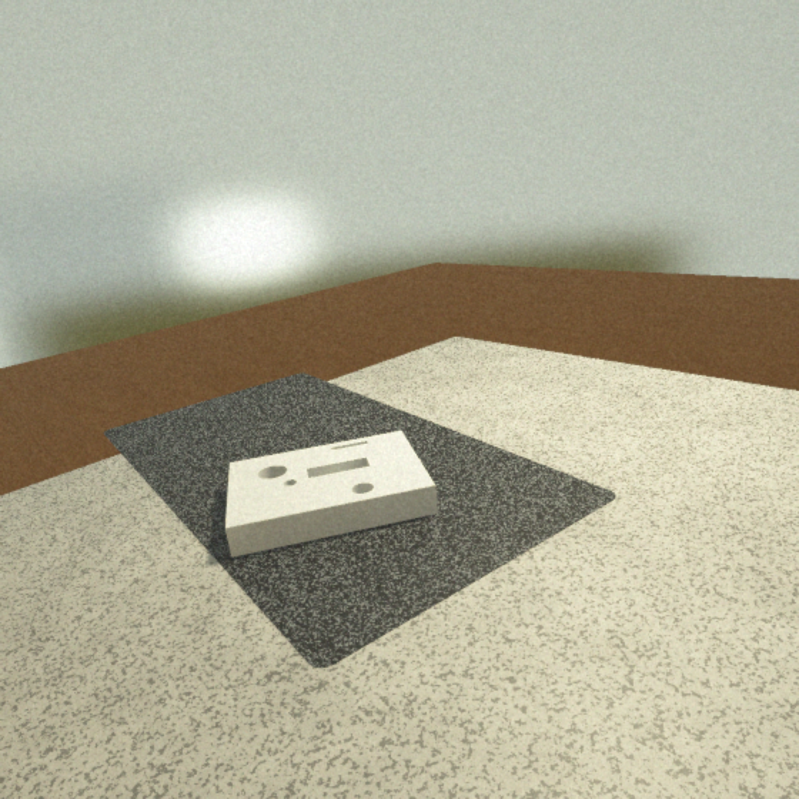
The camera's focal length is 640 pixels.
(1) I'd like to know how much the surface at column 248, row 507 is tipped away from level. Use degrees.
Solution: 0°
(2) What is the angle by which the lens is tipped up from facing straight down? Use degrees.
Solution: 70°
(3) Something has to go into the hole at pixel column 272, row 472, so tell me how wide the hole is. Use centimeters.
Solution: 2.6 centimeters
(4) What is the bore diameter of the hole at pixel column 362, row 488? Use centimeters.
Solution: 1.8 centimeters
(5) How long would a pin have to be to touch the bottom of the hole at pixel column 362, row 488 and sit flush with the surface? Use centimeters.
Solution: 0.8 centimeters
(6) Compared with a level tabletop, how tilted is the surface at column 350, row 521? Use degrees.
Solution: 90°
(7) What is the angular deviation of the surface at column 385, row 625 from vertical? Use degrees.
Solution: 89°
